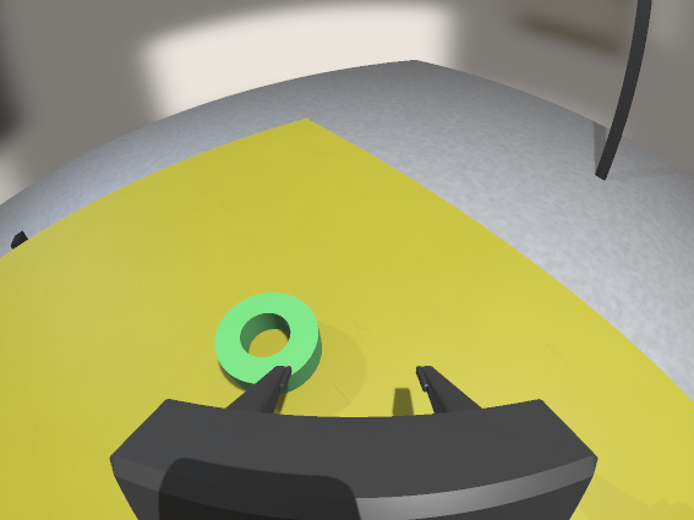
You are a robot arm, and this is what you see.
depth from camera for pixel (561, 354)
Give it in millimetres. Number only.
178
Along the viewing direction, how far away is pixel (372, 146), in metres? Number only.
2.352
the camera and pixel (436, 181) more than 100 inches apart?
No.
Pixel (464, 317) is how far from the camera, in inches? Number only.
8.2
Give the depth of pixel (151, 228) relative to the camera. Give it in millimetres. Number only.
303
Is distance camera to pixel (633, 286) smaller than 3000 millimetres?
Yes.
